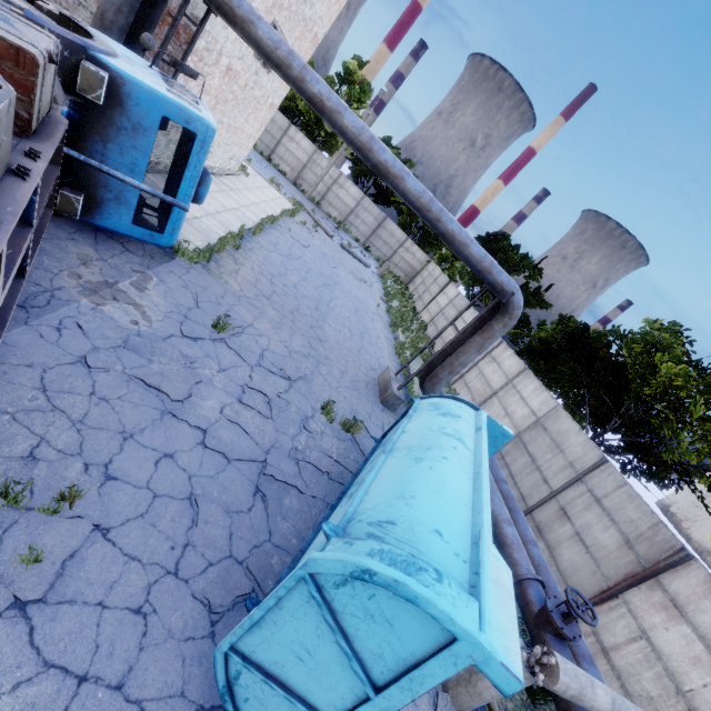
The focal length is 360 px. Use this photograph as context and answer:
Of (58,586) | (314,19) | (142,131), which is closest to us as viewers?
(58,586)

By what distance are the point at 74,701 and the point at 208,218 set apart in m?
12.5

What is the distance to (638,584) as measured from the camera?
8.24m

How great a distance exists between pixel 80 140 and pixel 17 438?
17.3ft

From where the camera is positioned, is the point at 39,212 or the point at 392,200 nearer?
the point at 39,212

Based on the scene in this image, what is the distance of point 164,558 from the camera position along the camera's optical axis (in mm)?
4117

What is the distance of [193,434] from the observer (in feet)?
18.4

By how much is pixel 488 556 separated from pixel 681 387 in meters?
13.1

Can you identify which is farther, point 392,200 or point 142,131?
point 392,200

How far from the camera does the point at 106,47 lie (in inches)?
234

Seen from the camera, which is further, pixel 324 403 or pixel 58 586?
pixel 324 403

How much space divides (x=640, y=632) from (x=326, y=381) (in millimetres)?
9091

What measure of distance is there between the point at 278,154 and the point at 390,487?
3522cm

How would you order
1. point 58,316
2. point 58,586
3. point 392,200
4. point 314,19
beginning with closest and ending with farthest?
point 58,586, point 58,316, point 314,19, point 392,200

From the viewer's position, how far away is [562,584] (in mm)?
9430

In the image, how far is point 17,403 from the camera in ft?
13.7

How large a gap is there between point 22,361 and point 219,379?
2.90m

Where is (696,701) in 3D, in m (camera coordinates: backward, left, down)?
(-6.61, -6.33, 6.43)

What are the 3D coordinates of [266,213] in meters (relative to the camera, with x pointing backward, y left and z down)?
(-18.44, 4.64, -7.35)

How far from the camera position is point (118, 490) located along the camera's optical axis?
4.28m

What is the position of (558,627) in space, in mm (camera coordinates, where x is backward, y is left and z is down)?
(-6293, -3589, 4808)

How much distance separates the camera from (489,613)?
2758 millimetres

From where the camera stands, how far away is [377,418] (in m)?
10.6
